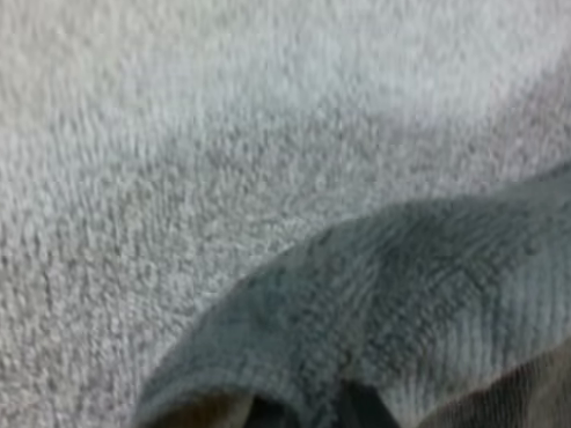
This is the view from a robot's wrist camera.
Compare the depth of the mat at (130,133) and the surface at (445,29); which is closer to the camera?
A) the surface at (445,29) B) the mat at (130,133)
B
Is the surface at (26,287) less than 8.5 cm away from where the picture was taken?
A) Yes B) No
B
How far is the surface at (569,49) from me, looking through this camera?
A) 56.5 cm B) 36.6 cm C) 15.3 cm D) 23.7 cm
D
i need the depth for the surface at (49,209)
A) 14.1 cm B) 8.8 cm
A
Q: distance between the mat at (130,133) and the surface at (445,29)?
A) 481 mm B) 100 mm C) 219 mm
B
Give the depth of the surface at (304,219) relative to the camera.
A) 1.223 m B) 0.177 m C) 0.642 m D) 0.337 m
B
